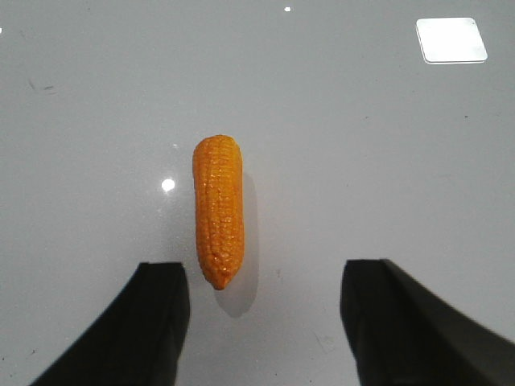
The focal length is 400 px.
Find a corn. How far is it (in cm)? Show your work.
Pixel: (217, 156)
Endpoints: (216, 135), (221, 289)
Span in pixels = √((221 − 216)² + (289 − 135)²) = 154 px
Real span ≈ 13.2 cm
Distance from the camera = focal length × real span ÷ span in pixels = 400 × 13.2 ÷ 154 = 34.3 cm
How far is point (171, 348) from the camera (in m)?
0.09
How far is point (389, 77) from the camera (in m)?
0.43
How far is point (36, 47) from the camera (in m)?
0.48
